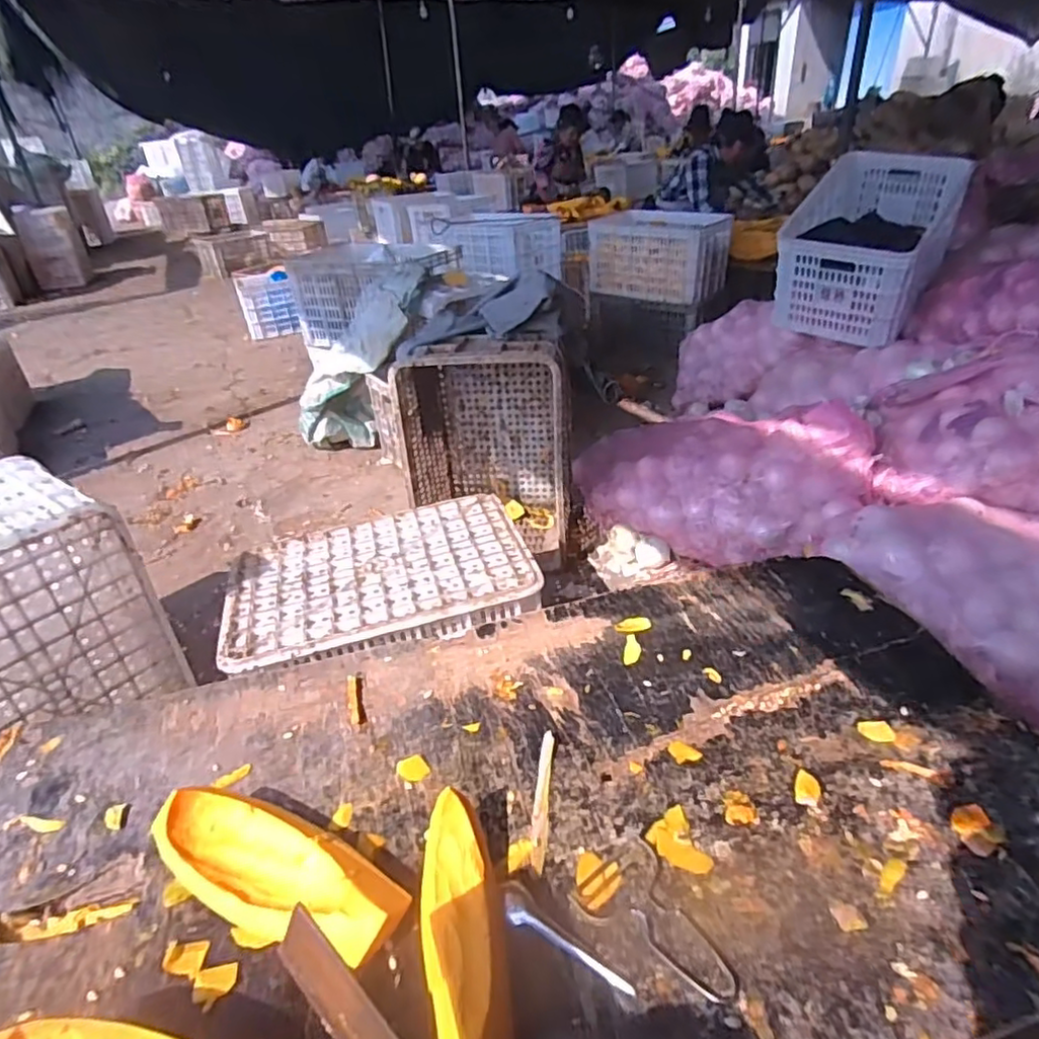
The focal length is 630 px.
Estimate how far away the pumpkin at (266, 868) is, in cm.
61.2
